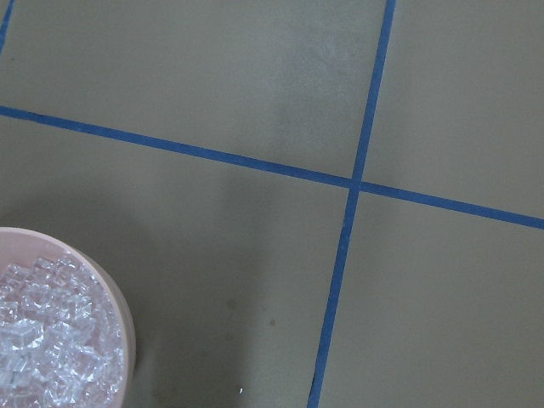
Estimate how far pixel x=165, y=222 lies from pixel x=496, y=250 in the physical scene. Tell me briefly.
Answer: Estimated: 328 mm.
Estimate how far from the lens pixel x=222, y=381 is. Tell me briefly.
Answer: Depth: 370 mm.
What's the depth to pixel x=155, y=394? Tell me briefly.
Answer: Looks like 369 mm.
how far is it pixel x=303, y=280 to pixel x=155, y=394
Tell me briefly.
Answer: Around 176 mm, point to point.
What's the distance to pixel x=496, y=250 from the camera position? Tell me briefly.
Answer: Approximately 386 mm.
